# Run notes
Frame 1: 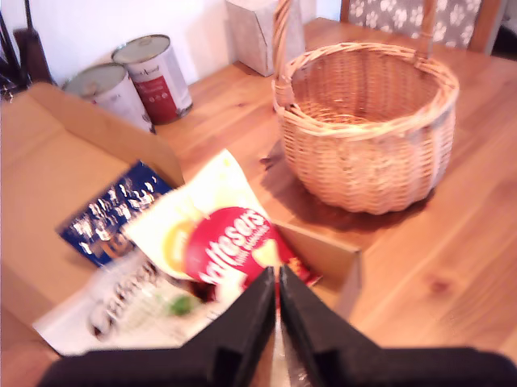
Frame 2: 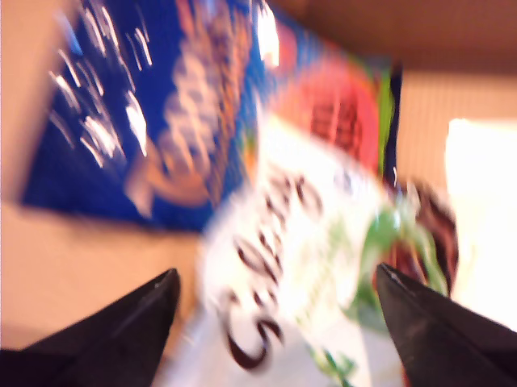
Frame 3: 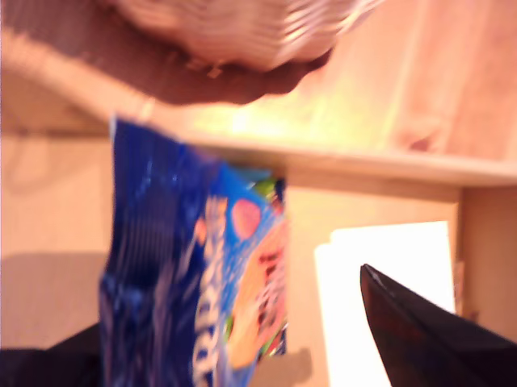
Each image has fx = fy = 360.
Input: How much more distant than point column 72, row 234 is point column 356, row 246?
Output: around 3.3 cm
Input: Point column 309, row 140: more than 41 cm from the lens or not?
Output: no
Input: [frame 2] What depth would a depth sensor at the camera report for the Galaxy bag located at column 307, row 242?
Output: around 14.0 cm
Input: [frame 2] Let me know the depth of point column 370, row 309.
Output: around 14.5 cm
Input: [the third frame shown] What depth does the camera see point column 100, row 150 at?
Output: around 20.5 cm
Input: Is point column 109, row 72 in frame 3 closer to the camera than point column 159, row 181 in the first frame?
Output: yes
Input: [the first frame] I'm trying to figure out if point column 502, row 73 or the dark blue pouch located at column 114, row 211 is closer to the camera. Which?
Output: the dark blue pouch located at column 114, row 211
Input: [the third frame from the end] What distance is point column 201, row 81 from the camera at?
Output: around 73.9 cm
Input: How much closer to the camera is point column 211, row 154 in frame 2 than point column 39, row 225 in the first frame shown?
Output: 24.1 cm
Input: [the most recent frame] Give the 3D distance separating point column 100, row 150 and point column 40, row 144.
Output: around 3.0 cm
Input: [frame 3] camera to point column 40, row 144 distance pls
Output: around 19.9 cm
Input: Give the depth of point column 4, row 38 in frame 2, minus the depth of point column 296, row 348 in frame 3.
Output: -6.6 cm
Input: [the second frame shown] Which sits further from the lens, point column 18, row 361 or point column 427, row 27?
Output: point column 427, row 27
